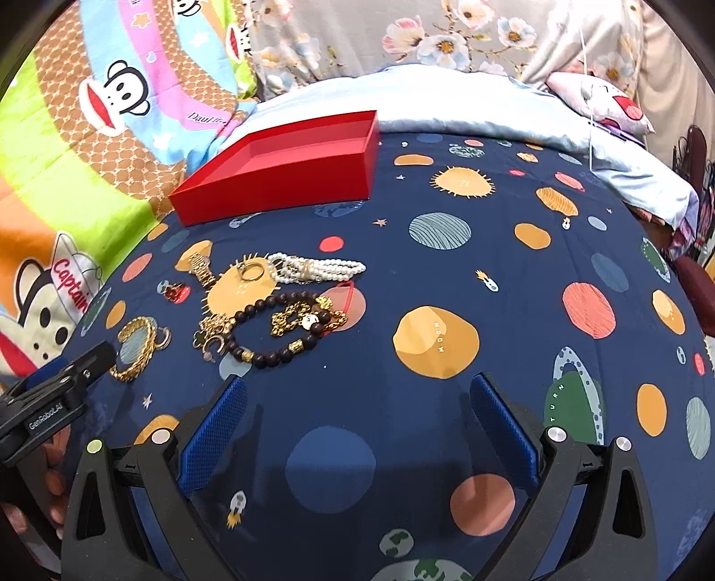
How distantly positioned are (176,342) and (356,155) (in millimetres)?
211

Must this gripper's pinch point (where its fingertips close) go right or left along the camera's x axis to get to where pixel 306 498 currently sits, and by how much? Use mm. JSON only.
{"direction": "left", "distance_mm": 25}

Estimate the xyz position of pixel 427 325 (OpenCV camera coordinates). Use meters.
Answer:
(0.039, 0.014, 0.154)

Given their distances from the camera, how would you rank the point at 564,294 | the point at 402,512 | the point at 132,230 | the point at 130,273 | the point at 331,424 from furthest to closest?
the point at 132,230 > the point at 130,273 > the point at 564,294 > the point at 331,424 > the point at 402,512

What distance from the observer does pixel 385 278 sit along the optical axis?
0.18m

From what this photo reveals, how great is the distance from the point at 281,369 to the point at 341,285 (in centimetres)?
6.9

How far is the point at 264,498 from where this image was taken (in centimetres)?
10.1

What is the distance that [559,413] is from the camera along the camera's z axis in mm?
104

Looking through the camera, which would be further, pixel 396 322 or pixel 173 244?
pixel 173 244

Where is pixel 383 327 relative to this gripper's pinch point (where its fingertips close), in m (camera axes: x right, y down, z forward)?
(0.013, -0.021, 0.028)

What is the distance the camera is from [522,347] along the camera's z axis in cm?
13.4

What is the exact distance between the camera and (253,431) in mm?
125

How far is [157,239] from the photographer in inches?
11.55

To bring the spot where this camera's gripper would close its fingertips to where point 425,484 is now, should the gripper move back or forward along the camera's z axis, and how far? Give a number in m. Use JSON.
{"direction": "back", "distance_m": 0.030}

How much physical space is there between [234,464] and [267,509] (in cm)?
2.9

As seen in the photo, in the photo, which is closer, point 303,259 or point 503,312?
point 503,312

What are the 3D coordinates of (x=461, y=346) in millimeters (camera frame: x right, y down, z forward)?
(55, 24, 142)

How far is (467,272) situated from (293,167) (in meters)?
0.18

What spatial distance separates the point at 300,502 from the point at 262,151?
0.51m

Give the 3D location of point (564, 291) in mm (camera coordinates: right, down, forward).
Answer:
(141, -7, 153)

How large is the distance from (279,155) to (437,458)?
0.46 metres

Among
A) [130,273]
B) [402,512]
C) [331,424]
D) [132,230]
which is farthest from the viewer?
[132,230]

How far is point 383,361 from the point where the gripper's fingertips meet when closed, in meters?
0.02

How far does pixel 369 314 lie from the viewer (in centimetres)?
16.5

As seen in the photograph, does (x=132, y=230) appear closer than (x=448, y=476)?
No

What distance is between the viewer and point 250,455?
11.6 centimetres

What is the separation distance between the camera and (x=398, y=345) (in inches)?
5.83
